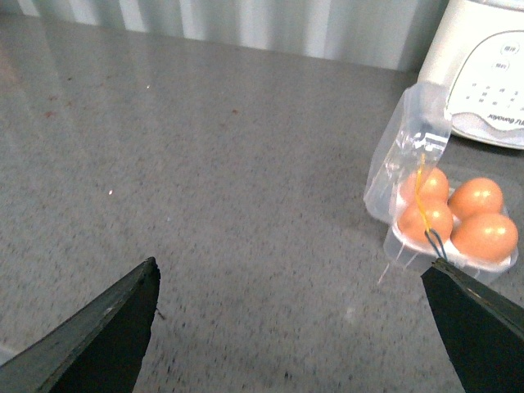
**fingertips to the egg at x=486, y=237 under 110 mm? Return JSON.**
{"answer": false}

